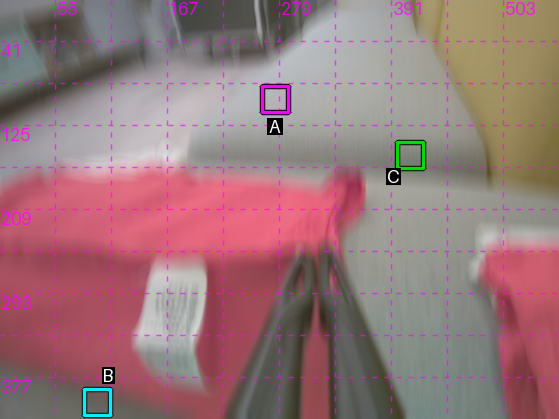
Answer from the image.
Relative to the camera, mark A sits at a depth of 586 mm.
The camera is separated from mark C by 442 mm.
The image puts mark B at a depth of 162 mm.
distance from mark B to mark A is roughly 543 mm
